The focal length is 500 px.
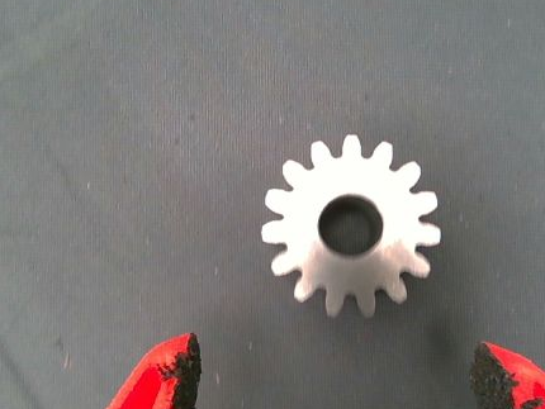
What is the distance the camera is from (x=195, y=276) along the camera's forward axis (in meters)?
0.143

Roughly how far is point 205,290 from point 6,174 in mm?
69

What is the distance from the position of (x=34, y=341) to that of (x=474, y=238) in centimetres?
13.1

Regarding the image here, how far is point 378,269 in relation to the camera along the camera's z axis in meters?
0.114

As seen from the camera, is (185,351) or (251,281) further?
(251,281)

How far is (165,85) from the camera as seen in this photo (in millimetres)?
149

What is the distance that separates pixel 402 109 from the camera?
14.3 centimetres

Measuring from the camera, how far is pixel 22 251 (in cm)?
14.7

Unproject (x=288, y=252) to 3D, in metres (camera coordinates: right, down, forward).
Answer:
(0.004, 0.012, 0.117)

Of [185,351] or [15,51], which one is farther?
[15,51]

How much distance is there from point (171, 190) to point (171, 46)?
43 millimetres

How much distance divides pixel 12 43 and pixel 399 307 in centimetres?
13.9

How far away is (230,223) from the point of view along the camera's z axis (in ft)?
0.470

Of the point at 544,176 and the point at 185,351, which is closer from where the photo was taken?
the point at 185,351

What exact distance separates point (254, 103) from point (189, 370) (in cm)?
8.5

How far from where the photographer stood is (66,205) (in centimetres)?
14.7

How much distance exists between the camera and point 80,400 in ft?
0.463

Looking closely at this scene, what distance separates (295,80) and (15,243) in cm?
9.6

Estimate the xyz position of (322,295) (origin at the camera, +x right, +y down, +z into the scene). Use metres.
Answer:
(0.014, 0.026, 0.139)

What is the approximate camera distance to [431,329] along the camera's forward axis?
13.6 centimetres

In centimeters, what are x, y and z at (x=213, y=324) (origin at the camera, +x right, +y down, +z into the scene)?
(-1.7, 3.5, 14.1)
